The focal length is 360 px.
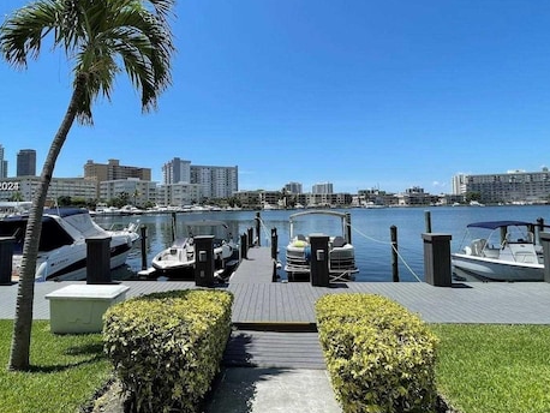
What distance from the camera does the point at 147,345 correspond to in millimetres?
3080

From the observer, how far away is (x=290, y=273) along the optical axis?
619 inches

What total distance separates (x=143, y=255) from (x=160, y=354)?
1529 cm

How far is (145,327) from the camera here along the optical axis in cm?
313

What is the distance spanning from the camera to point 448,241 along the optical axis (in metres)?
9.50

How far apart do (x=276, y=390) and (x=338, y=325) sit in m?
1.24

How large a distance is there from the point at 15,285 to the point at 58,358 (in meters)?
6.56

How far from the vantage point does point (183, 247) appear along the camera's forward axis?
1535cm

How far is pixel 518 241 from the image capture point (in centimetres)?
1435

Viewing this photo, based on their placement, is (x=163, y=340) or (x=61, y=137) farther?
(x=61, y=137)

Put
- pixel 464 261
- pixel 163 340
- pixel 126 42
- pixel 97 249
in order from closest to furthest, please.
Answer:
pixel 163 340, pixel 126 42, pixel 97 249, pixel 464 261

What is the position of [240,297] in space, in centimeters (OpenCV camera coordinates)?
(-82, 207, 831)

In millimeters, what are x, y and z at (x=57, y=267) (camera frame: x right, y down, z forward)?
(-8107, 2246, 12836)

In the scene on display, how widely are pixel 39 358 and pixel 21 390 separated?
1110 mm

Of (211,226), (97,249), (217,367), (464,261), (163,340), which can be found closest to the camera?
(163,340)

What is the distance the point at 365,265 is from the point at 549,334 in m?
14.2

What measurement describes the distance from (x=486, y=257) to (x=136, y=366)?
14.4 metres

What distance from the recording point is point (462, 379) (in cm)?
432

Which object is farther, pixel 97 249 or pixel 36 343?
pixel 97 249

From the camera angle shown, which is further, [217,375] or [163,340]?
[217,375]

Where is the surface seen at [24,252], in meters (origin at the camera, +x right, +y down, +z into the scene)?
(-3.25, 0.60, 4.44)

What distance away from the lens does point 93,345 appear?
5.32 meters

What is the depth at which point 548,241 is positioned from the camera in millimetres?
9783
